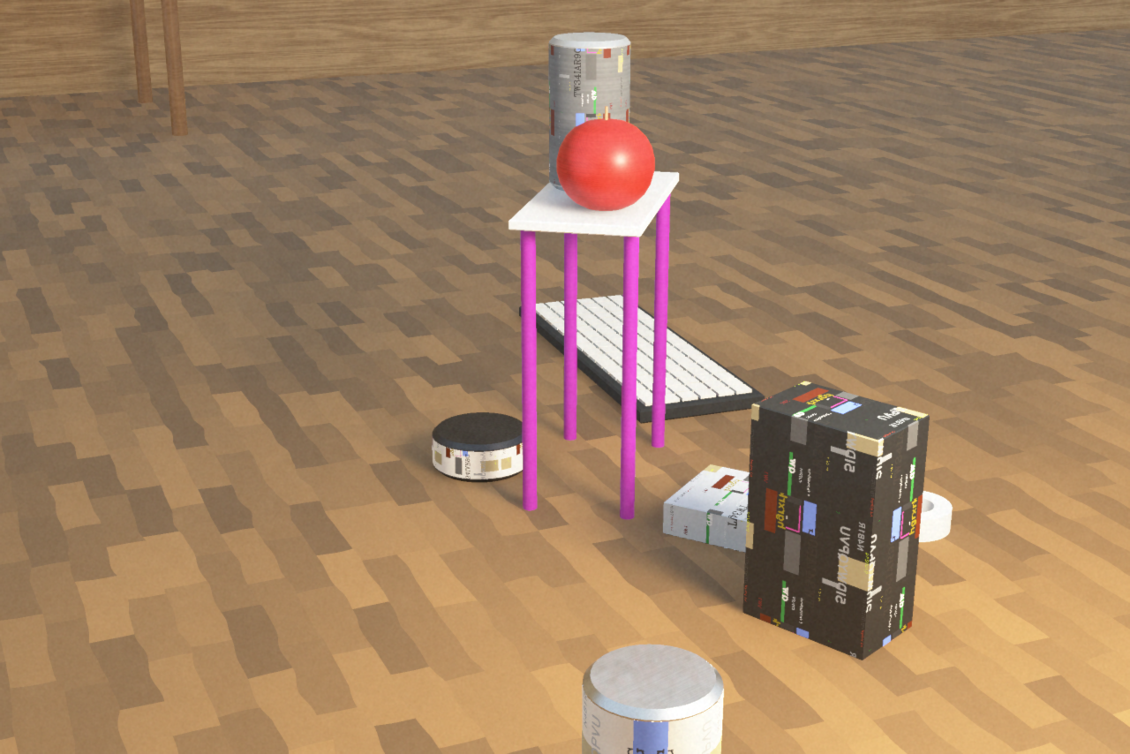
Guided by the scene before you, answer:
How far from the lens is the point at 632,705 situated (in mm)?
787

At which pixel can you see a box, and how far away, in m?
(834, 516), 1.032 m

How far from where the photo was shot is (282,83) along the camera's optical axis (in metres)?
3.37

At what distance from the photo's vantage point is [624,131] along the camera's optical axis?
1.18 meters

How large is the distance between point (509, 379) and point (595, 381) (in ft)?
0.29

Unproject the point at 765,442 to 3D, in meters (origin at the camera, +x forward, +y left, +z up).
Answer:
(1.056, -0.137, -0.045)

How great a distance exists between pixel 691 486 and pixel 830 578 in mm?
225

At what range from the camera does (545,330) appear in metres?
1.69

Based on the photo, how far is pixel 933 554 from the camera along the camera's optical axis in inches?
47.19

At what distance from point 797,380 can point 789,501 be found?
21.02 inches

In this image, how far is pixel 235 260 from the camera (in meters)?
2.00

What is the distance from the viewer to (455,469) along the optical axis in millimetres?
1326

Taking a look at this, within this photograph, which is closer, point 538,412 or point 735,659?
point 735,659

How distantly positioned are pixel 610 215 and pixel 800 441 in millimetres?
261

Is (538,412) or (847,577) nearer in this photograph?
(847,577)

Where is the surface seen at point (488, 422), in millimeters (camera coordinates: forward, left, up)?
(1366, 67, -40)

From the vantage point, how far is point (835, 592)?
1047 mm

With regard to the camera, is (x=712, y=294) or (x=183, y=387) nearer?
(x=183, y=387)
